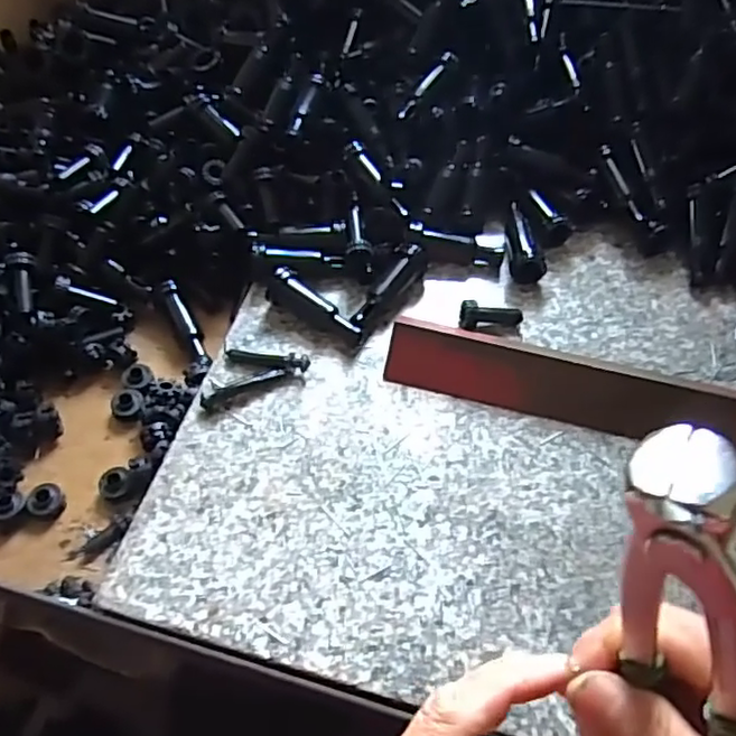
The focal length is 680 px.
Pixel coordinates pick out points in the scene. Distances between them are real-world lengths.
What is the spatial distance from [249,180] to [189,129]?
64 mm

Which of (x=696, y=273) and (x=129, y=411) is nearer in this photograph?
(x=129, y=411)

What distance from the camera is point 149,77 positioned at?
19.87 inches

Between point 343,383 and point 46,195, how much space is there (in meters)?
0.230

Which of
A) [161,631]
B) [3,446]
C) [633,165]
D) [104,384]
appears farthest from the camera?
[633,165]

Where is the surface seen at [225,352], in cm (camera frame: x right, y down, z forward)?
(-8.7, -1.0, 41.9)

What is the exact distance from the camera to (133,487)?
38.0 centimetres

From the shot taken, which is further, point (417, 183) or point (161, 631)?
point (417, 183)

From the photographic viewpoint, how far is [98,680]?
967 millimetres

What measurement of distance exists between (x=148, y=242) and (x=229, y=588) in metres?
0.237

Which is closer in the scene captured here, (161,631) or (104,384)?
(161,631)

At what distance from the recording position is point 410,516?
0.363m

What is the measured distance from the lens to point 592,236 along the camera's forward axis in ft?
1.600

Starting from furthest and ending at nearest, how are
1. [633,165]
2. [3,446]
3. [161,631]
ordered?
[633,165], [3,446], [161,631]

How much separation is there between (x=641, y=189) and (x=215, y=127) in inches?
11.80

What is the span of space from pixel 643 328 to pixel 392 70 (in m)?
0.272

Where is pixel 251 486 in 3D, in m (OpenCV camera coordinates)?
(-0.063, 0.064, 0.371)

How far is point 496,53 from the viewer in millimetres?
499

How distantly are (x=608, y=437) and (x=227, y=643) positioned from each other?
235 millimetres

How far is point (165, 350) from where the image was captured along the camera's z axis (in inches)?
17.86

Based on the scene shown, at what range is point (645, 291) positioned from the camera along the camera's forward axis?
0.460m

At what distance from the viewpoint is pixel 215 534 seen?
13.93 inches

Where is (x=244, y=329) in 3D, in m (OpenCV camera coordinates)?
(-0.078, -0.024, 0.432)
